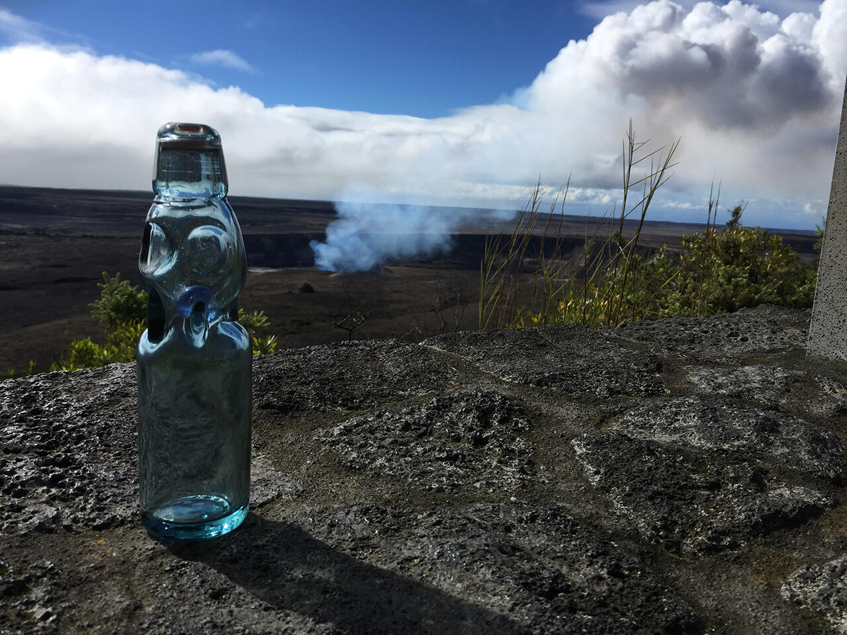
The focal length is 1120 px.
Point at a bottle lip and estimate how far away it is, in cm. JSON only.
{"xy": [188, 135], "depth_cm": 54.7}
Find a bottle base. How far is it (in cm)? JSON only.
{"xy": [193, 518], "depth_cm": 57.8}
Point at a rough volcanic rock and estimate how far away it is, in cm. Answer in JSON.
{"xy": [692, 495], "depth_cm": 65.1}
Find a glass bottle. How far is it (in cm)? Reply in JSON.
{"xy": [194, 346], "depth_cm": 57.1}
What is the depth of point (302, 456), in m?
0.686
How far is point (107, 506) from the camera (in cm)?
60.8
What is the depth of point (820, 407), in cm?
82.2
